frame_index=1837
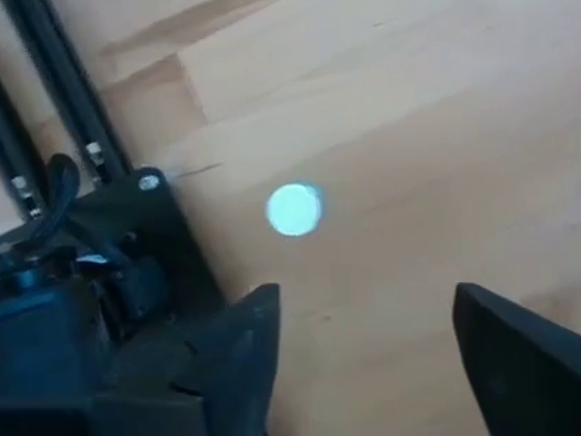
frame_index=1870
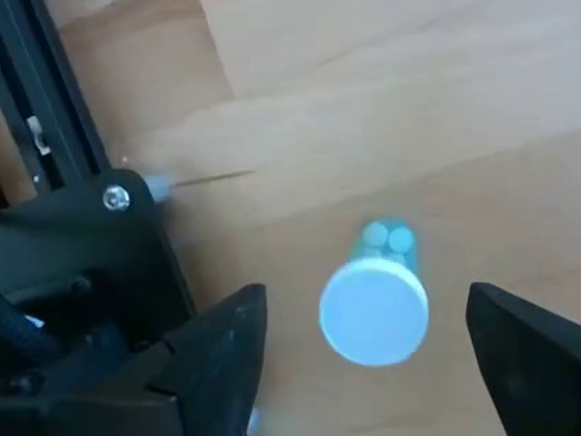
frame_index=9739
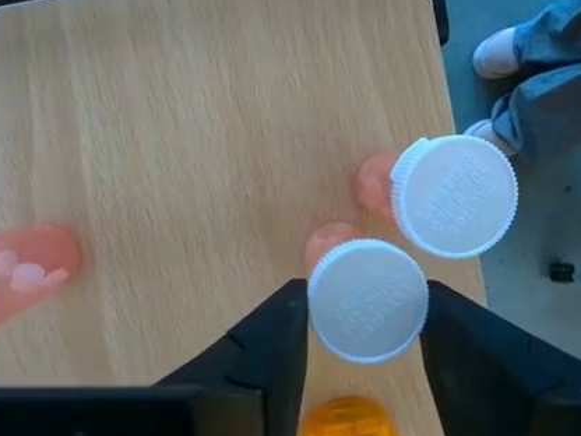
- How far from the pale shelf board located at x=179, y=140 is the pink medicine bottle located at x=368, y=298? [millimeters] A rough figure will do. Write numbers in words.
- Eighty-five millimetres
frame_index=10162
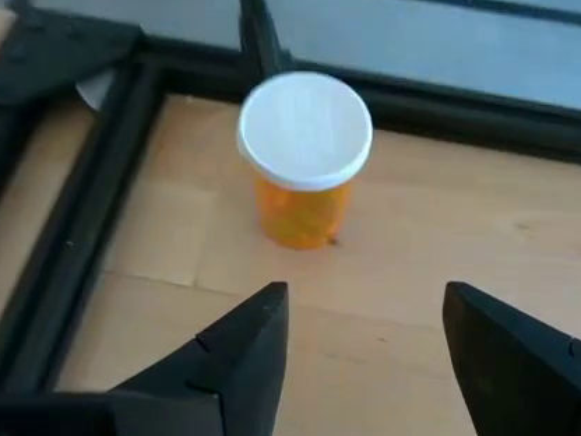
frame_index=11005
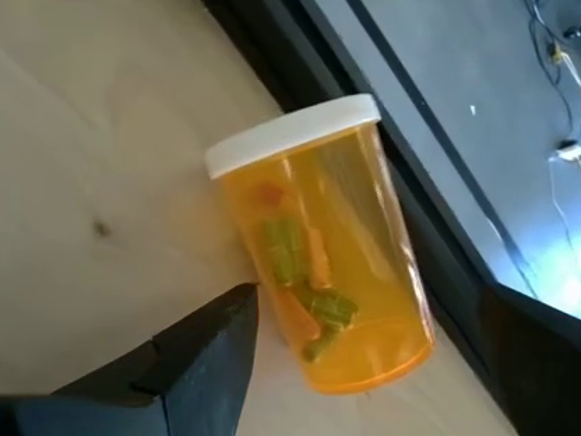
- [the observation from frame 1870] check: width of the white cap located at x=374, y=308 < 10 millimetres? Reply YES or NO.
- NO
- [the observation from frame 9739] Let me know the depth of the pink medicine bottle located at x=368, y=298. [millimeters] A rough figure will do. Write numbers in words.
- Ninety-six millimetres
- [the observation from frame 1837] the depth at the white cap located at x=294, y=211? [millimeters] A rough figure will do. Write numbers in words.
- Two hundred thirty-five millimetres
